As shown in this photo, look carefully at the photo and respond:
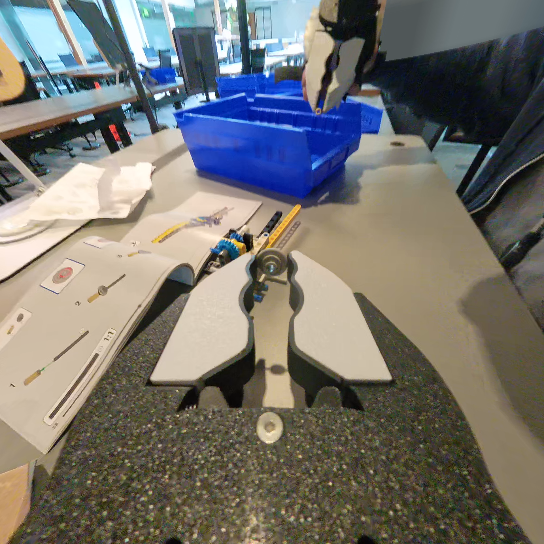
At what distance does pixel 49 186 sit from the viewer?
15.14 inches

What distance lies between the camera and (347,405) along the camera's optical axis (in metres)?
0.06

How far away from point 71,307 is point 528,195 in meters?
0.49

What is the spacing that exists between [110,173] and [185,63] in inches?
63.88

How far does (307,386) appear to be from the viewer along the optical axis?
0.07 meters

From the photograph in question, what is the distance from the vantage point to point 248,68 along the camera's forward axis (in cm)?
132.6

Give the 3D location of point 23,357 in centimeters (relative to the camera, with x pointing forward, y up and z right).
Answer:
(18.8, -7.0, -20.5)

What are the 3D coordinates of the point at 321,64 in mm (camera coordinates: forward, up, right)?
(289, 263, 62)

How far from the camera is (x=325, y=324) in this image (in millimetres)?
80

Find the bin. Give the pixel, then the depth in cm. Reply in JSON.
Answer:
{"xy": [265, 147], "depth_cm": 35.3}

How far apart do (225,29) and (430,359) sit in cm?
728.0

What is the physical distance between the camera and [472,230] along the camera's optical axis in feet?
1.00

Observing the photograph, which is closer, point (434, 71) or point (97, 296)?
point (97, 296)

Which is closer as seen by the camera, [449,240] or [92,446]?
[92,446]

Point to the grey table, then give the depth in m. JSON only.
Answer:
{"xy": [382, 250], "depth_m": 0.284}

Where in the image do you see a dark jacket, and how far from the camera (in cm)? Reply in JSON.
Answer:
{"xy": [500, 118], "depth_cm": 36.3}

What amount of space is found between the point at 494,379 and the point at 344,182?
1.155 feet

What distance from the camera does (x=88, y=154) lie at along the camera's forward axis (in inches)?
126.40

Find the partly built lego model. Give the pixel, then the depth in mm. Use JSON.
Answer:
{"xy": [232, 246], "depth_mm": 207}

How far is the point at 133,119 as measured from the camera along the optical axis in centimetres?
431.4

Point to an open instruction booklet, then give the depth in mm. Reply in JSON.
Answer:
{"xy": [88, 294], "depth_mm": 210}

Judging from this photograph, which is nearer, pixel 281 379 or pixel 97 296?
pixel 281 379

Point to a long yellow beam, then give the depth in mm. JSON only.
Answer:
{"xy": [285, 223], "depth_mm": 290}
